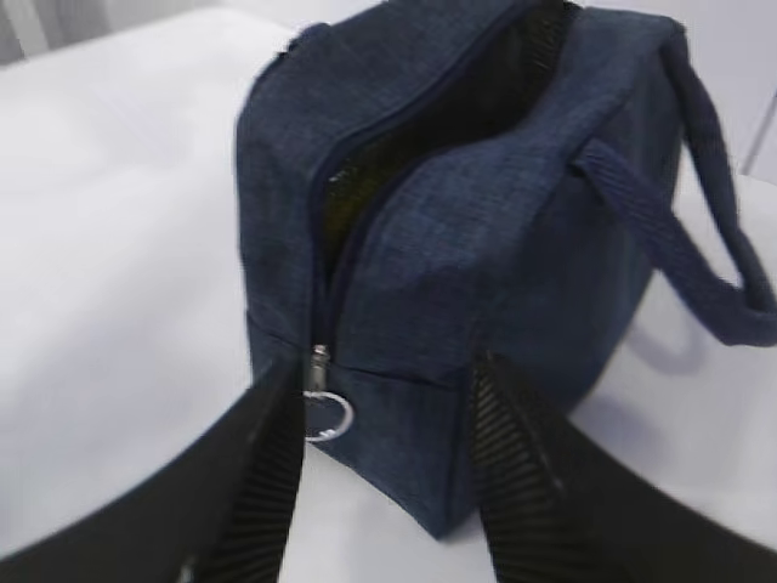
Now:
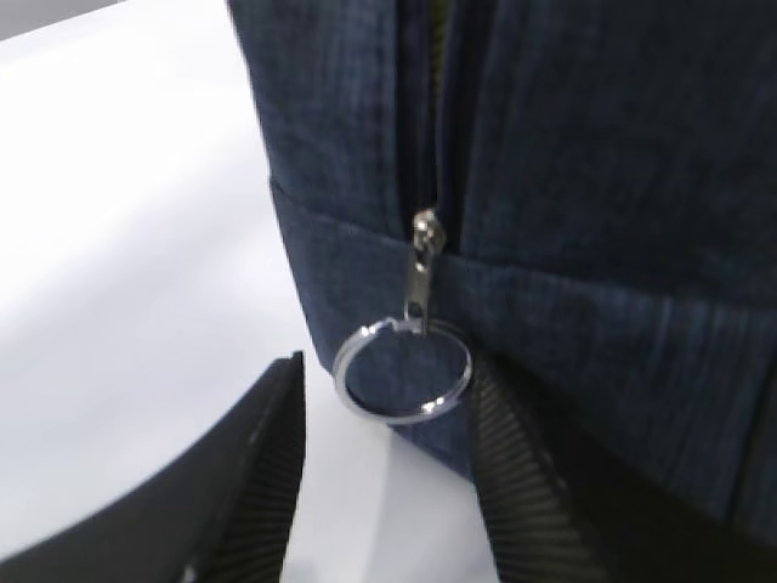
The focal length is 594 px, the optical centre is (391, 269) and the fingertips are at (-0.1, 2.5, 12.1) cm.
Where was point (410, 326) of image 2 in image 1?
[315, 394]
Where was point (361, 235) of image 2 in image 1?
[290, 348]
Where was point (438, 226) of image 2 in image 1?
[327, 351]
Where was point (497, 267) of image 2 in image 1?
[352, 371]
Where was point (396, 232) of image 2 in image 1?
[306, 350]
